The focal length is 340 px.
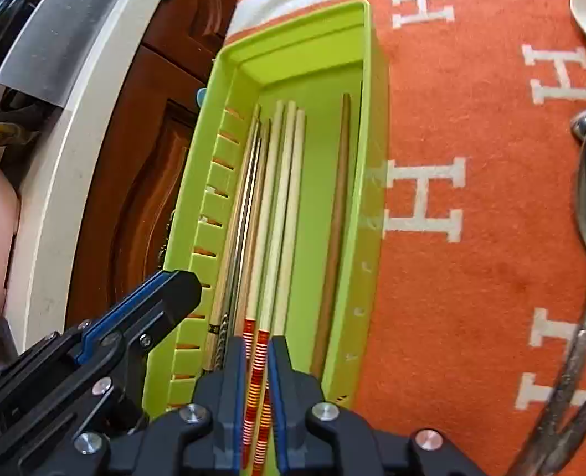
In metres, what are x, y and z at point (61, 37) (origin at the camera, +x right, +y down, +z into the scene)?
(-0.247, -0.231, 0.262)

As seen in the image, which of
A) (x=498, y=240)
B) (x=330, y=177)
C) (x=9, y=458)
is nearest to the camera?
(x=9, y=458)

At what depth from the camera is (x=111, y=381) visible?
0.080 m

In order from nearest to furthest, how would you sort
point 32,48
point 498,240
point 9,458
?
point 9,458 → point 498,240 → point 32,48

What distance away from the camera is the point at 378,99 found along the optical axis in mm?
158

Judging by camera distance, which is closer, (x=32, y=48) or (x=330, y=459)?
(x=330, y=459)

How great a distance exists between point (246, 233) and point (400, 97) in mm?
129

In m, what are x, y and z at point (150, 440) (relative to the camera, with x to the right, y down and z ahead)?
(-0.031, 0.045, 0.061)

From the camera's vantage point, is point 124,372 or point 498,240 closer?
point 124,372

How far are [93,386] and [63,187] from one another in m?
0.223

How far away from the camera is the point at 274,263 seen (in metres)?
0.199

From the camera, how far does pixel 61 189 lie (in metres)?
0.238

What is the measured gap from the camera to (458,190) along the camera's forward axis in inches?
6.08

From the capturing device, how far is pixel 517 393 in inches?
4.52

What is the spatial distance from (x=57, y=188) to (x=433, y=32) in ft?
1.020

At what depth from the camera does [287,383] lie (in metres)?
0.089

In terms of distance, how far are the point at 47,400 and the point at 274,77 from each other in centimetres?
24.3

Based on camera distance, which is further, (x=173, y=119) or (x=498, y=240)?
(x=173, y=119)

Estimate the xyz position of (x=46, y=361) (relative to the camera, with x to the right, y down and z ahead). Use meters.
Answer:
(-0.102, 0.051, 0.107)

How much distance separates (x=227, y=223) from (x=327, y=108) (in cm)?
10.1

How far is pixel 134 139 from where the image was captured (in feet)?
1.057

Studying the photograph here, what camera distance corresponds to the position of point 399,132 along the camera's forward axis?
0.589ft

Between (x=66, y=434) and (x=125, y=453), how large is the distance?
25 mm
